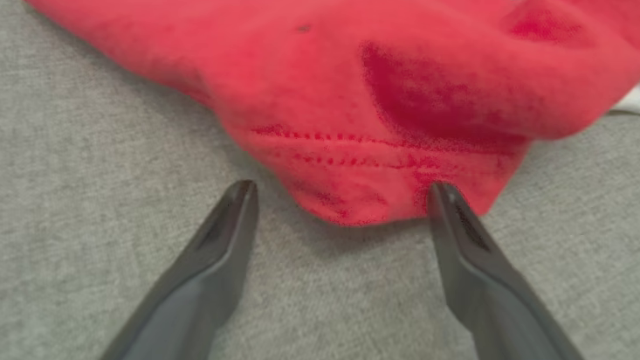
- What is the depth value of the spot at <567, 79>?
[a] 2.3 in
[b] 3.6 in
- b
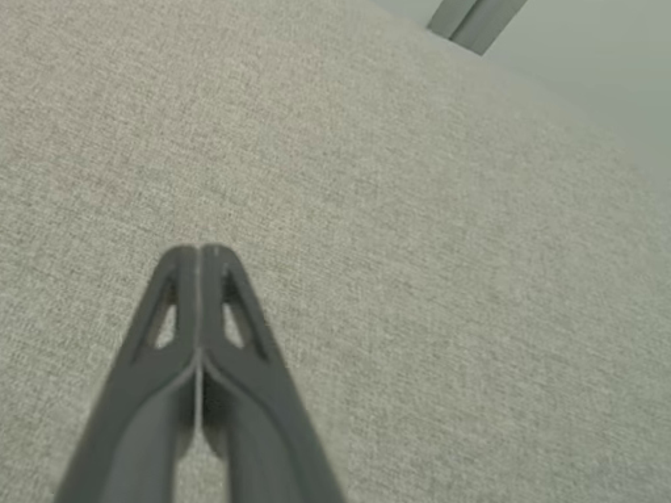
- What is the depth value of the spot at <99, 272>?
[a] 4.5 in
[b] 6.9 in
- b
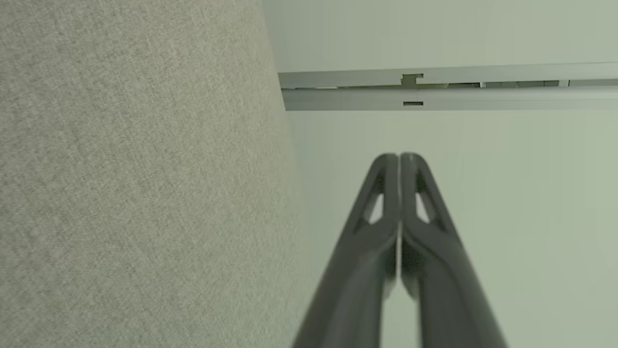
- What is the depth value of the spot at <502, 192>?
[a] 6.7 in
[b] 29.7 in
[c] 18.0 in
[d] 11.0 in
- b
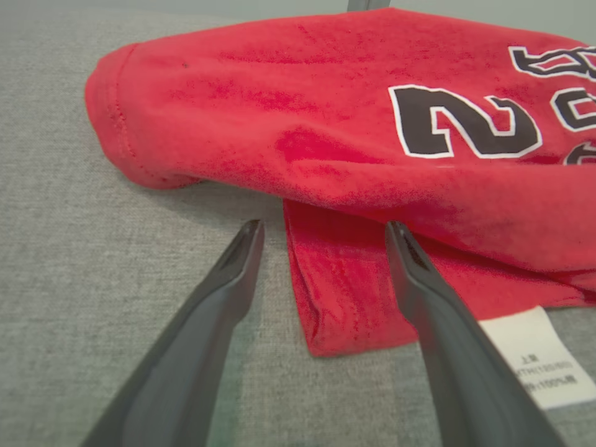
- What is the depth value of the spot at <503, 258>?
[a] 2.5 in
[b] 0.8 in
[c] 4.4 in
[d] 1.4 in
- c
